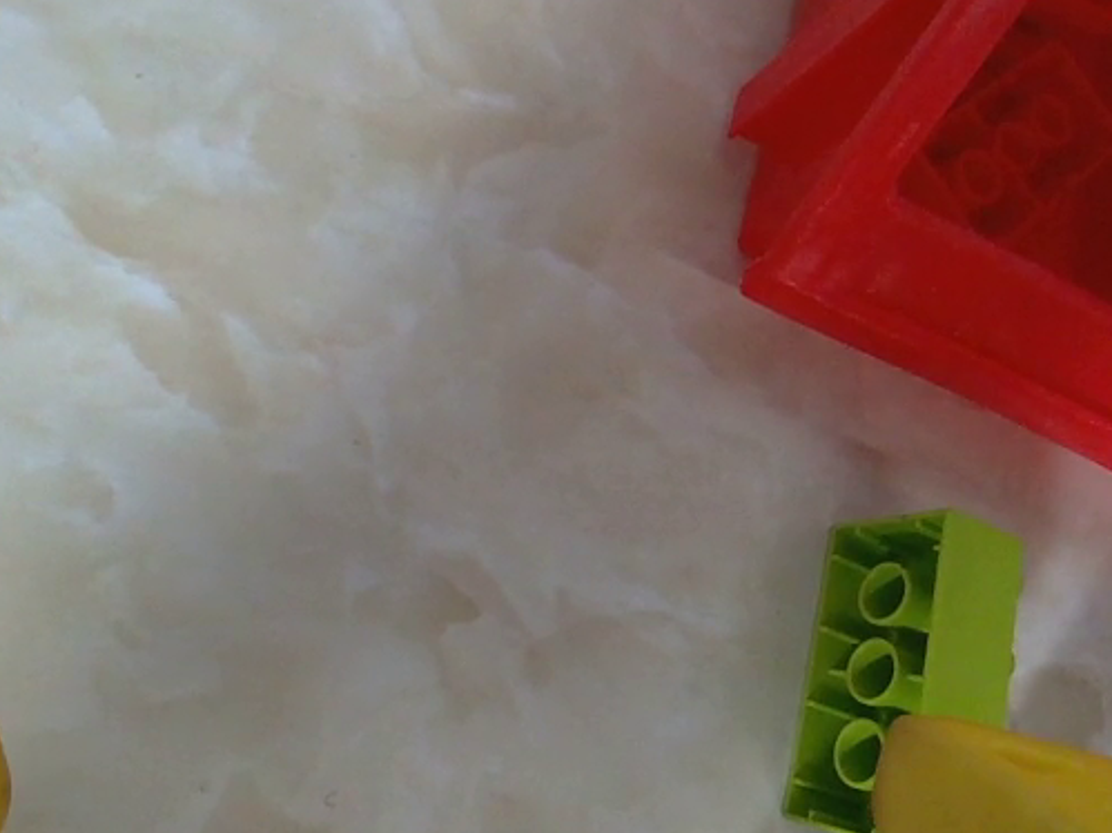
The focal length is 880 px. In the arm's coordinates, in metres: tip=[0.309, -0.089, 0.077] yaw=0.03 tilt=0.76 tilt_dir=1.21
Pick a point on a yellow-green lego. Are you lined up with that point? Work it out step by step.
Yellow-green lego: at (894, 655)
Spot straight below the gripper: (311, 713)
Gap right in the image ≈ 0.107 m
Gap up in the image ≈ 0.011 m
Image right, in the arm's axes = (cos(yaw), sin(yaw)) = (cos(0.03), sin(0.03)) = (1.000, 0.030)
Image up, in the arm's axes = (-sin(yaw), cos(yaw)) = (-0.030, 1.000)
Move = gap right × image right + gap up × image up = 0.107 × (1.000, 0.030) + 0.011 × (-0.030, 1.000) = (0.107, 0.014) m
New position = tip + move = (0.309, -0.089) + (0.107, 0.014) = (0.416, -0.075) m
Distance to move = √(0.107² + 0.014²) = 0.108 m
Lined up (within 0.02 m)? 0.108 ≥ 0.02, so no
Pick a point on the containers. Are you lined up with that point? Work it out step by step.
Containers: at (983, 188)
Spot straight below the gripper: (311, 713)
Gap right in the image ≈ 0.146 m
Gap up in the image ≈ 0.116 m
Image right, in the arm's axes = (cos(yaw), sin(yaw)) = (cos(0.03), sin(0.03)) = (1.000, 0.030)
Image up, in the arm's axes = (-sin(yaw), cos(yaw)) = (-0.030, 1.000)
Move = gap right × image right + gap up × image up = 0.146 × (1.000, 0.030) + 0.116 × (-0.030, 1.000) = (0.143, 0.120) m
New position = tip + move = (0.309, -0.089) + (0.143, 0.120) = (0.452, 0.031) m
Distance to move = √(0.143² + 0.120²) = 0.187 m
Lined up (within 0.02 m)? 0.187 ≥ 0.02, so no
